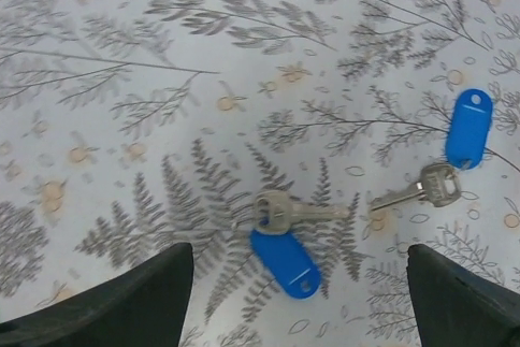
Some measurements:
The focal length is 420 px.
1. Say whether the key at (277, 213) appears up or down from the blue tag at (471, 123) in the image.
down
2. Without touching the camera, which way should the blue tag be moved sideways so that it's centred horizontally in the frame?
left
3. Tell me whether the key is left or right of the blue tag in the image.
left
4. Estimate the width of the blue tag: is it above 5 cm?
no
